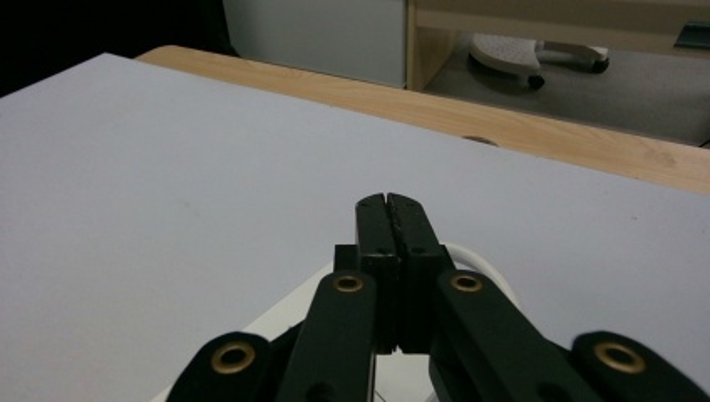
Going straight from point (533, 260) to the strip seen at (280, 322) covers 0.15 m.
As for point (533, 260) and the strip seen at (280, 322), the farther away is point (533, 260).
Point (590, 260) lies at roughly 0.22 m from the camera.
